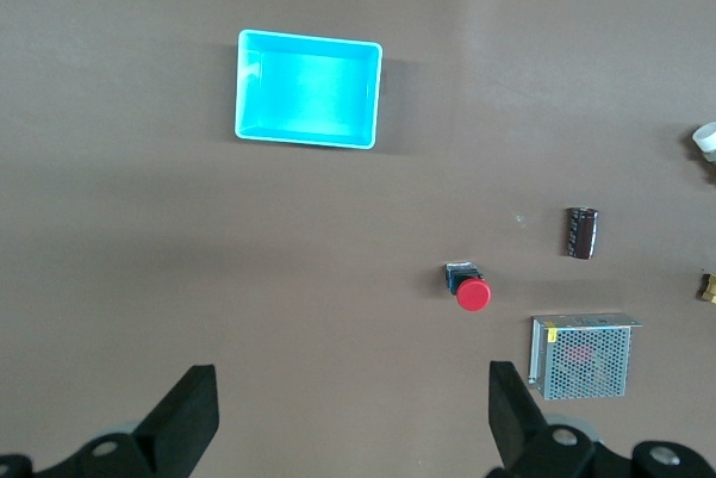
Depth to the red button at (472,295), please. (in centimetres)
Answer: 51.5
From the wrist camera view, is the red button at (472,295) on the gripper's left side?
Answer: no
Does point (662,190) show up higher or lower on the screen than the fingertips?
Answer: higher
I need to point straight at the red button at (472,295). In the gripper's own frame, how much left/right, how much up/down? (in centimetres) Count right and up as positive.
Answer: [10.7, -7.5]
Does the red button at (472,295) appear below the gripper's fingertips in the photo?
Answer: no
